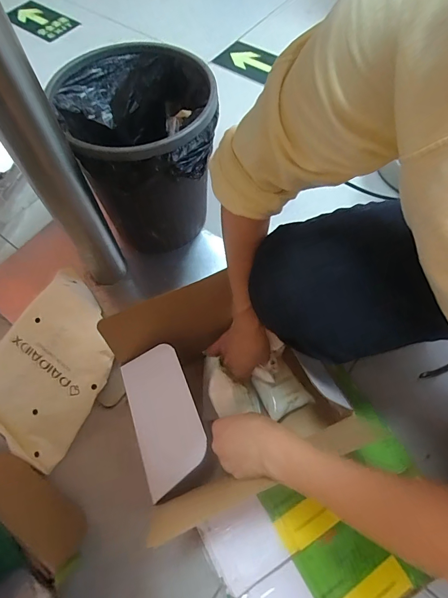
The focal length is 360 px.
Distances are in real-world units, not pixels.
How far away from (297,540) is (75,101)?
2.523ft

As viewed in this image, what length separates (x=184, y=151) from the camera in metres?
0.52

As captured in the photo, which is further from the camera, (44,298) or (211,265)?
(211,265)

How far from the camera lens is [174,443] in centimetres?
49.7

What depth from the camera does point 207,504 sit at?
405 millimetres

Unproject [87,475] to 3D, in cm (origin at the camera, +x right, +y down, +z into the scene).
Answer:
(-22.8, 29.1, 61.7)

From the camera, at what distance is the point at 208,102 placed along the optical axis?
21.14 inches

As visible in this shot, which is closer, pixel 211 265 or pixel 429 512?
pixel 429 512

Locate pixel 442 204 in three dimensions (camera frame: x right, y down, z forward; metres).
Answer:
(0.143, -0.063, 0.237)

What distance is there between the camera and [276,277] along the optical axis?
358 mm

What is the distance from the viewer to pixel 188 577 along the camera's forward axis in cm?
56.4

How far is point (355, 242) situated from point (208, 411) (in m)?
0.39

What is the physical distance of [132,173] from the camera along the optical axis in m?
0.52

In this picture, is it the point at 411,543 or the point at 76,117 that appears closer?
the point at 411,543

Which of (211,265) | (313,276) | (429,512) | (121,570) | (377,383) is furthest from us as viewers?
(211,265)

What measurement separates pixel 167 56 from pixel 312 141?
0.48 metres

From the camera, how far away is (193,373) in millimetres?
650

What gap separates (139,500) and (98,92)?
0.70 meters

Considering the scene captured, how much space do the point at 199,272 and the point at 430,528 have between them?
590 mm

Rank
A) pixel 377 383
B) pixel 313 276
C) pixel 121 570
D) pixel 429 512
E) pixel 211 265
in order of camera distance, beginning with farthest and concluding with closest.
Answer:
pixel 211 265 > pixel 377 383 > pixel 121 570 > pixel 313 276 > pixel 429 512

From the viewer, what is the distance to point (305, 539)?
0.54 meters

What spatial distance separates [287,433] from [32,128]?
1.525ft

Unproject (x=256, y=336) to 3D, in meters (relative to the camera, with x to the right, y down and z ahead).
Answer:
(0.044, 0.049, 0.504)
